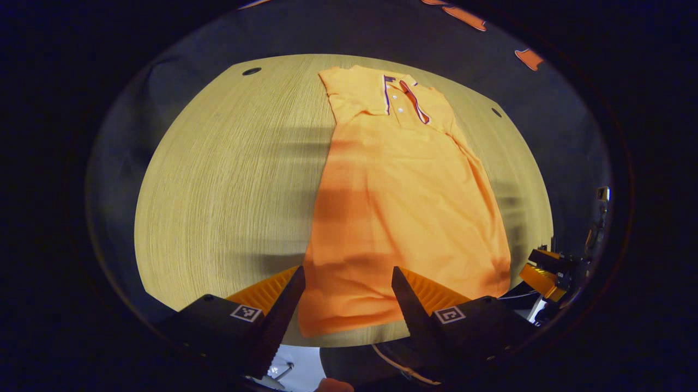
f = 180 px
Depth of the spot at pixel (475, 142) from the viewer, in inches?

11.3 in

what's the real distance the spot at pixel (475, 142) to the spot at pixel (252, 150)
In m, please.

0.426 m

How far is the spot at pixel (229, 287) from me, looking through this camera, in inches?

5.9 in

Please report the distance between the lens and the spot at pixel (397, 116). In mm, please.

271 mm

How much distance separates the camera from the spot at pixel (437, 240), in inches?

7.9 in

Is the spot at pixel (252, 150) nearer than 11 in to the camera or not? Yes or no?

yes

